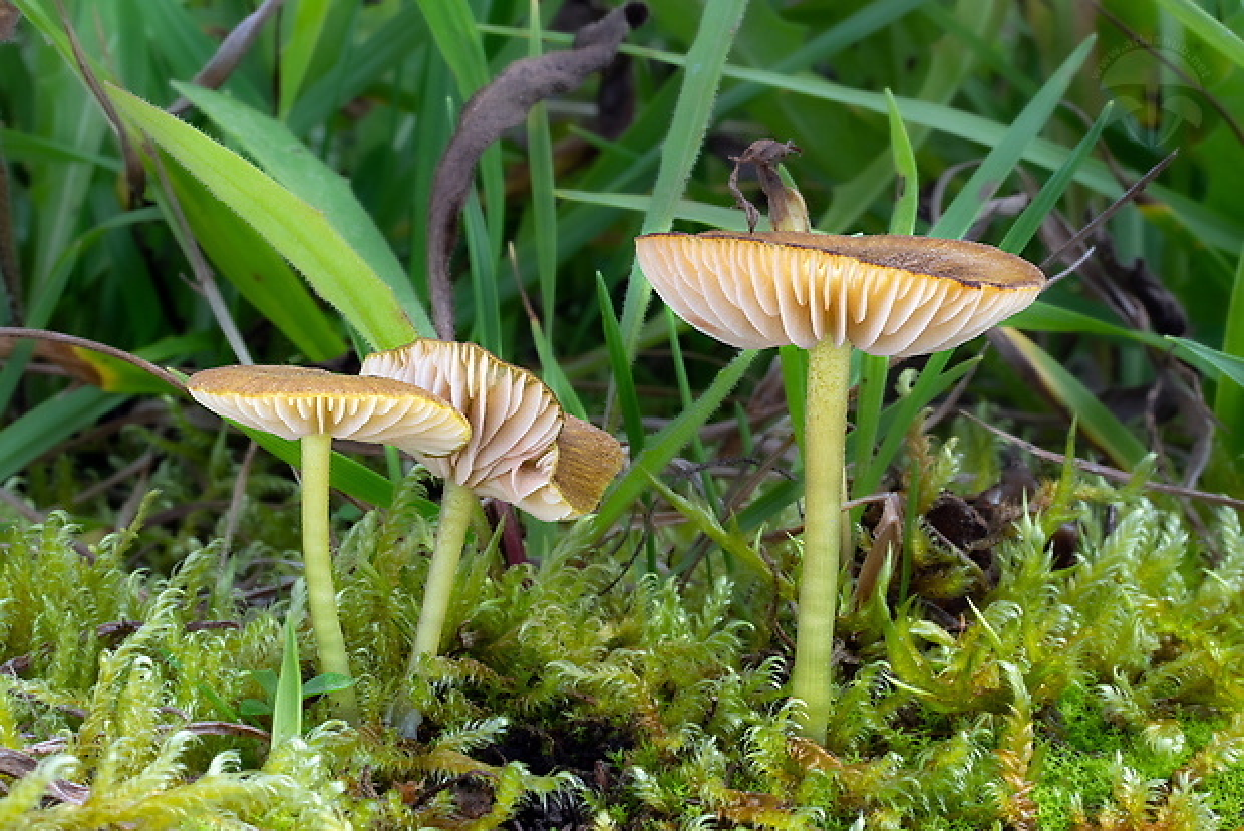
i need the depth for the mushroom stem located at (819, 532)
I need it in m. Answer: 0.143 metres.
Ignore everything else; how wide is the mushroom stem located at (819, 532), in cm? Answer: 0.4 centimetres.
